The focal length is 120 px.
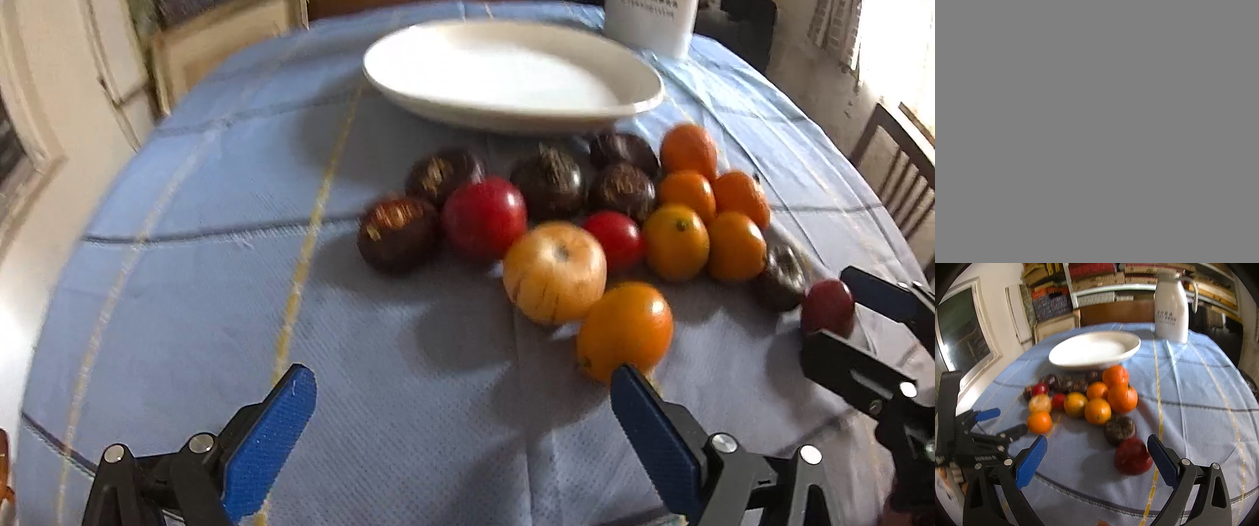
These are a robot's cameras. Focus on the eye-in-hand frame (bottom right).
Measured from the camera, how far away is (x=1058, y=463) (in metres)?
0.14

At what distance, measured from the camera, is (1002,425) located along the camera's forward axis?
0.21m

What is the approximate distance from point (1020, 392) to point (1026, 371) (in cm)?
12.3

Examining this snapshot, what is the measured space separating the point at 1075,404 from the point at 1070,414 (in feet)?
0.06

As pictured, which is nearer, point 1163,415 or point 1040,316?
point 1163,415

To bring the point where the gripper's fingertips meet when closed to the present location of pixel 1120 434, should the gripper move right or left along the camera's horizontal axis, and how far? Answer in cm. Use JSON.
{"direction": "right", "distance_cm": 2.5}

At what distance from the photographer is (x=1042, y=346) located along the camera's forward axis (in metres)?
0.55

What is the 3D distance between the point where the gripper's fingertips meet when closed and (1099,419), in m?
0.03

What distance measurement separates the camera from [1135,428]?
0.14 meters

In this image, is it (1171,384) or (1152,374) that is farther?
(1152,374)

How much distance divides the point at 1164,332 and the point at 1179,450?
0.41 meters

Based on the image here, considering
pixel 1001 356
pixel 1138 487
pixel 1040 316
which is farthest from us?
pixel 1040 316

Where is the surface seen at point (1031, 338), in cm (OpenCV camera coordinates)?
(-87.3, -82.0, 131.1)

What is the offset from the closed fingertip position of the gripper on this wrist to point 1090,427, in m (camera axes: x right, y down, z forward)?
(-0.011, 0.002, 0.047)

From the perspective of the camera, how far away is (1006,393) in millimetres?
296

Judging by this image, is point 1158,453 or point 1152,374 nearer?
point 1158,453

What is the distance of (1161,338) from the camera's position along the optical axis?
0.38m

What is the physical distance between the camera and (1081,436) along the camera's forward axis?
16.8cm

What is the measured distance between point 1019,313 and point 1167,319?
1.58 metres

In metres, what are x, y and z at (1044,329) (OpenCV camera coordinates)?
(-0.640, -0.861, 1.221)

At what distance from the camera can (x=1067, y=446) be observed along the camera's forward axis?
0.523 ft

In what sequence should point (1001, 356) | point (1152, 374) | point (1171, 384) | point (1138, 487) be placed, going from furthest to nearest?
point (1001, 356)
point (1152, 374)
point (1171, 384)
point (1138, 487)

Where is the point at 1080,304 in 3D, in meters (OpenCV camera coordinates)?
(-0.187, -1.027, 1.040)

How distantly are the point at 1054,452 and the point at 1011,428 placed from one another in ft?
0.23

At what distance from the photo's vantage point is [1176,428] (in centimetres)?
14.6

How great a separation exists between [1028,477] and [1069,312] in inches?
60.77

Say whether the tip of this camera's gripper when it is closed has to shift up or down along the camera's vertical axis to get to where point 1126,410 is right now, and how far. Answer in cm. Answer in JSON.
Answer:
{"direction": "up", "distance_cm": 2.4}
